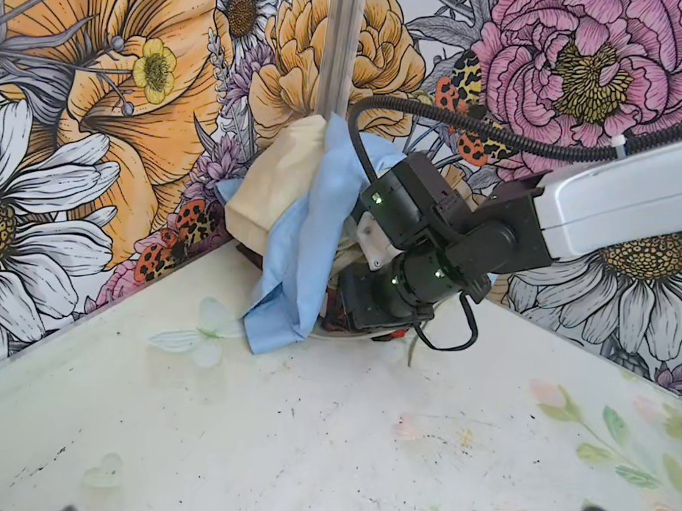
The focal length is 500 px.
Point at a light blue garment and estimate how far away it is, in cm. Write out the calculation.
Pixel: (302, 243)
Edges: (264, 352), (348, 128)
Size in the image = sqrt((348 - 264)^2 + (352 - 128)^2) = 239 px
Physical size: about 26.1 cm
Distance = focal length * physical size / size in the image = 500 * 26.1 / 239 = 54.6 cm
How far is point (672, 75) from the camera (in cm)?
58.5
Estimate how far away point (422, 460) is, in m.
0.502
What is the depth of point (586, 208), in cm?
36.2
